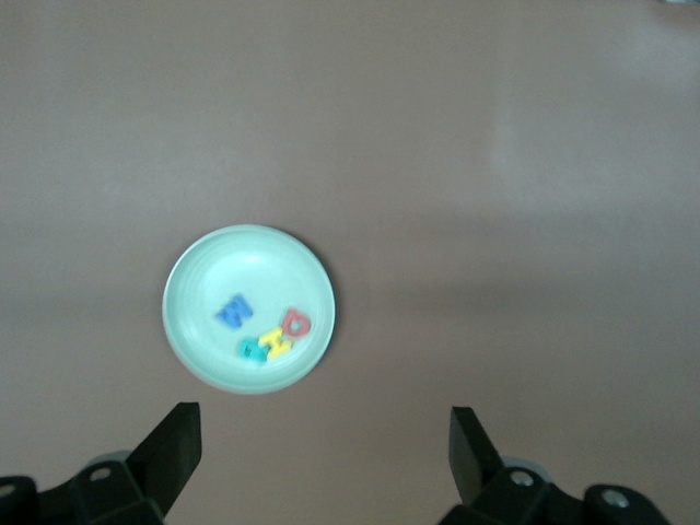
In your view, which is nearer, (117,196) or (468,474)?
(468,474)

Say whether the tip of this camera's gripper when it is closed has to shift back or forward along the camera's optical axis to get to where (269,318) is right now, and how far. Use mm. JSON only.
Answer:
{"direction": "forward", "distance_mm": 353}

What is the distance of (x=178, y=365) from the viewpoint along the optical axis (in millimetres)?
524

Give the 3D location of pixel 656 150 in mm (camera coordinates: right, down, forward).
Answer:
(373, -144, 516)

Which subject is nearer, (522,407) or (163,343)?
(163,343)

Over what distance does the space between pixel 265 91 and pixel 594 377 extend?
55.0cm

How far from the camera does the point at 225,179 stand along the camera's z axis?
49.4cm

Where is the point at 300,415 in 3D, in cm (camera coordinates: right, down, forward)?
(-6.8, 18.9, 54.2)

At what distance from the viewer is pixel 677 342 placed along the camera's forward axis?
0.56 metres

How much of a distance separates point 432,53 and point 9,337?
1.983 ft

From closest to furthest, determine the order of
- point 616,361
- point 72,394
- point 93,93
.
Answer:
point 93,93 → point 72,394 → point 616,361

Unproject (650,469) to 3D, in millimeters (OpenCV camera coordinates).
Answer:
(410, 280, 581)

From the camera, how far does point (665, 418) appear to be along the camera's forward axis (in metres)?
0.57

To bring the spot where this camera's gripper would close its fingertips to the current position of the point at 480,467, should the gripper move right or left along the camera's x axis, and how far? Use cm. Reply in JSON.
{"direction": "right", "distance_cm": 4.5}

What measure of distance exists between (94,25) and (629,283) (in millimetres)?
704

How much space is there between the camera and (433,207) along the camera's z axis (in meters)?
0.51

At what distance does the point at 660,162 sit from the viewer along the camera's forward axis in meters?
0.52

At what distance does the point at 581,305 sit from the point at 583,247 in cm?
7.5

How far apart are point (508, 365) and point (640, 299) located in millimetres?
192

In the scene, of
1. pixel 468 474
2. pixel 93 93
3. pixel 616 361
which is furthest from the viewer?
pixel 616 361

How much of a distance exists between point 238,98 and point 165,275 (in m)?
0.22

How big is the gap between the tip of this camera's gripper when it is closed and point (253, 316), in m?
0.37

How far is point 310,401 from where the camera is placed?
54.0 centimetres

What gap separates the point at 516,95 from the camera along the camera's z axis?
496 mm

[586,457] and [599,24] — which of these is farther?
[586,457]

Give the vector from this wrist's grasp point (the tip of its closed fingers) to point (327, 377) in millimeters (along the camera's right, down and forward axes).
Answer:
(-22, 78, 372)

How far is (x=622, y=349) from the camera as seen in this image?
21.78 inches
